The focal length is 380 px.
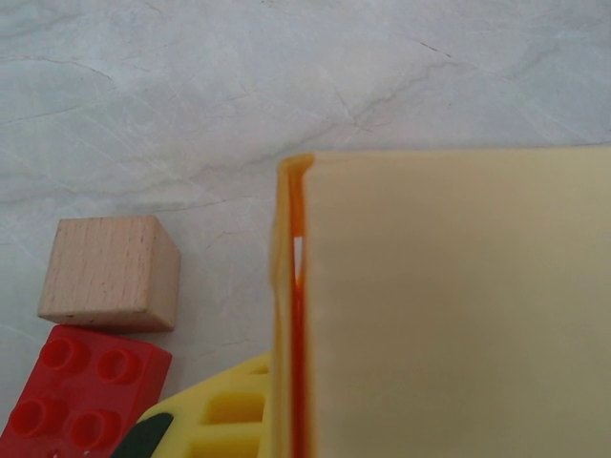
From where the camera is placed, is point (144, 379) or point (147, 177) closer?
point (144, 379)

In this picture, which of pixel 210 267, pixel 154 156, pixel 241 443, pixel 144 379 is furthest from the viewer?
pixel 154 156

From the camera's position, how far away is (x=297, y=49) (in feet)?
0.631

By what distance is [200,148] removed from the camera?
0.163 metres

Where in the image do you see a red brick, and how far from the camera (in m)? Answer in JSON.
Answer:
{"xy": [80, 396], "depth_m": 0.099}

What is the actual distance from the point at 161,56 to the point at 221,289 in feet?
0.420

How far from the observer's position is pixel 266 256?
14.1 cm

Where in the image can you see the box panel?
(459, 304)

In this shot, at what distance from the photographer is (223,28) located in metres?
0.198

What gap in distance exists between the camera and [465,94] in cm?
18.1

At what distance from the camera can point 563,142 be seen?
16.9cm

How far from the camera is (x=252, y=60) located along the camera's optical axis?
0.188m

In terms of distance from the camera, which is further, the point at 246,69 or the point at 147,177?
the point at 246,69

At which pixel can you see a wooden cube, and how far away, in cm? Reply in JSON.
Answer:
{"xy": [111, 272], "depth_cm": 10.5}

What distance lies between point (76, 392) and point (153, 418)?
0.180 ft

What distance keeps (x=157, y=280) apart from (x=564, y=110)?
196 millimetres

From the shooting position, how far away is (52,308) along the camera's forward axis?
0.330ft

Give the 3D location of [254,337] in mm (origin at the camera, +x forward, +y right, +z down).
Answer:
(128, -16, 37)

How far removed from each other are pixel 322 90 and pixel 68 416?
160mm

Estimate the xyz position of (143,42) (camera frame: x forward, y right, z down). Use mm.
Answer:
(192, -81, -97)
